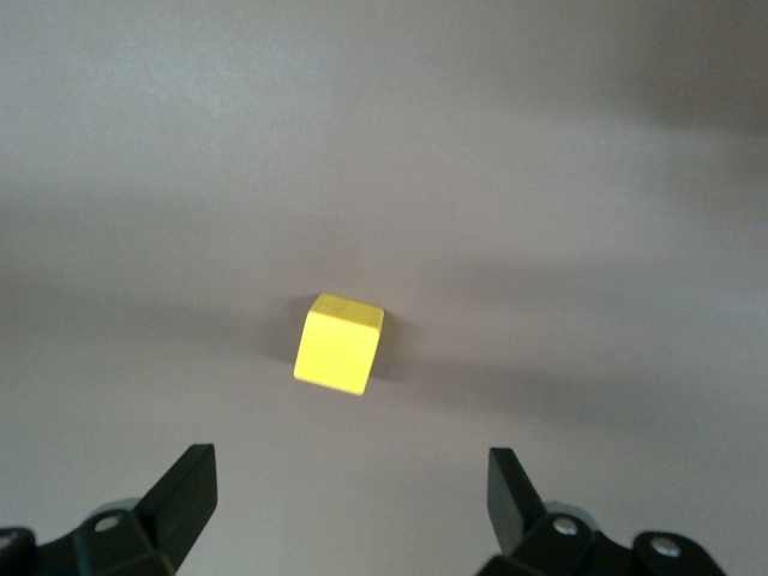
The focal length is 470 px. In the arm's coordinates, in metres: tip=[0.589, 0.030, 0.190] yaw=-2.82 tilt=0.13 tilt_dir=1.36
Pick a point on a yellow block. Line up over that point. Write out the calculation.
Yellow block: pixel (342, 329)
Spot straight below the gripper: (383, 326)
Gap right in the picture ≈ -0.027 m
Gap up in the picture ≈ 0.002 m
Picture right, in the arm's axes = (cos(yaw), sin(yaw)) = (cos(-2.82), sin(-2.82)) = (-0.949, -0.316)
Picture up, in the arm's axes = (-sin(yaw), cos(yaw)) = (0.316, -0.949)
Move = gap right × picture right + gap up × picture up = -0.027 × (-0.949, -0.316) + 0.002 × (0.316, -0.949) = (0.026, 0.007) m
Target = tip + move = (0.589, 0.030) + (0.026, 0.007) = (0.615, 0.037) m
Distance to move = √(0.026² + 0.007²) = 0.027 m
Lined up already (within 0.02 m)? 0.027 ≥ 0.02, so no
